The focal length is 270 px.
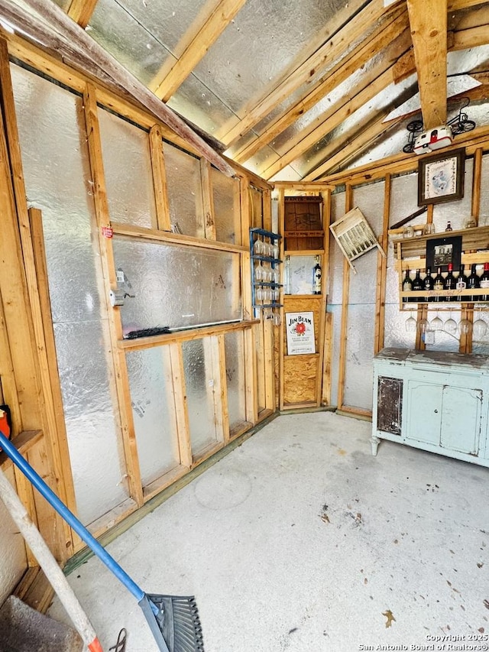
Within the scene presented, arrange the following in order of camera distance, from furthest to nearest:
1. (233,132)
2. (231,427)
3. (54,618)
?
(231,427) > (233,132) > (54,618)

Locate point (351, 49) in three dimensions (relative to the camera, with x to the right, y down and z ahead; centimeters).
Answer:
(77, -199, 193)

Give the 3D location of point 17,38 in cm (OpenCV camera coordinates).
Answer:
(-108, -137, 128)

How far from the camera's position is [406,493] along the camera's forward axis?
79.4 inches

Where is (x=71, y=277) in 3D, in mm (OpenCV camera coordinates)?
(-1017, -287, 1578)

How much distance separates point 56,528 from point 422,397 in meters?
2.69

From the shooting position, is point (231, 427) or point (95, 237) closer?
point (95, 237)

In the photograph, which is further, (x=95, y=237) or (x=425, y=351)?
(x=425, y=351)

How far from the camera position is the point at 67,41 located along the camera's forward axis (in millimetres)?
1235

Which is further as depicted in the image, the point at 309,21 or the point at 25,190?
the point at 309,21

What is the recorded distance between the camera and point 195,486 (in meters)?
2.17

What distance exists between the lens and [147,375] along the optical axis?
2.01 m

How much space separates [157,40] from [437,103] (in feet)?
6.89

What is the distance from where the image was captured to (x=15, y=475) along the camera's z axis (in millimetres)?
1318

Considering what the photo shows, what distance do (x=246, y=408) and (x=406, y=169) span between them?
10.1 ft

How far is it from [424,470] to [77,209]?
3.24m

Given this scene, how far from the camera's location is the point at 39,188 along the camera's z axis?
1.45 meters

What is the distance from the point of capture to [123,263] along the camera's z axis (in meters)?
1.83

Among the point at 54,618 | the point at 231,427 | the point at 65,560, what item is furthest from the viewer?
the point at 231,427

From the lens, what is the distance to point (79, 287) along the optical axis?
63.4 inches

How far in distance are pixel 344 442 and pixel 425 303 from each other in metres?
1.64

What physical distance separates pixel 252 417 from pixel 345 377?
1279 millimetres

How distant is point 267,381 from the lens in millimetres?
3303
